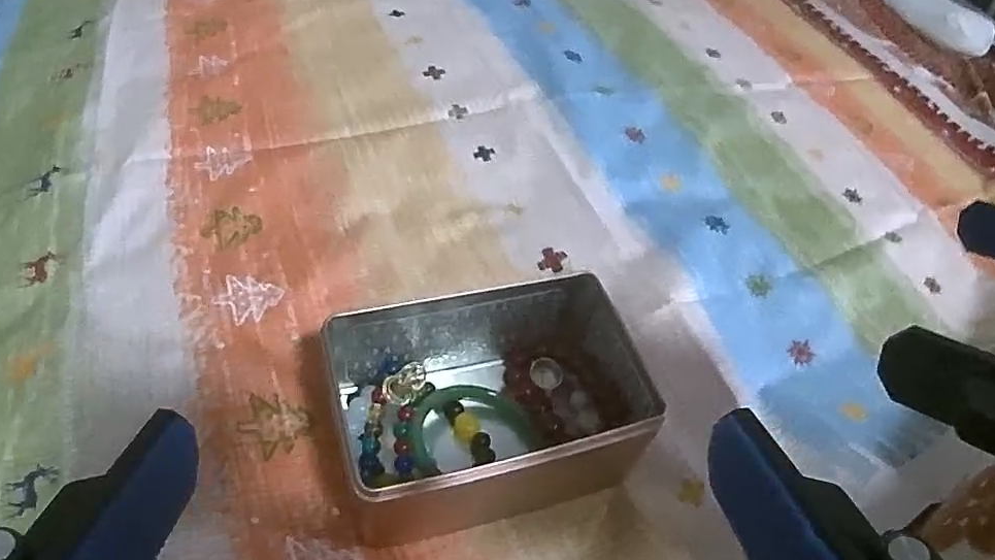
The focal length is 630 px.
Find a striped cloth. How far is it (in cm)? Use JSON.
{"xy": [400, 140], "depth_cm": 47.7}
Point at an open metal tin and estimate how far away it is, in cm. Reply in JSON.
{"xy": [513, 496], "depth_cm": 26.5}
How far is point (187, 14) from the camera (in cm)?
57.5
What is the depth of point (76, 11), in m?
0.573
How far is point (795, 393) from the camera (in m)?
0.345
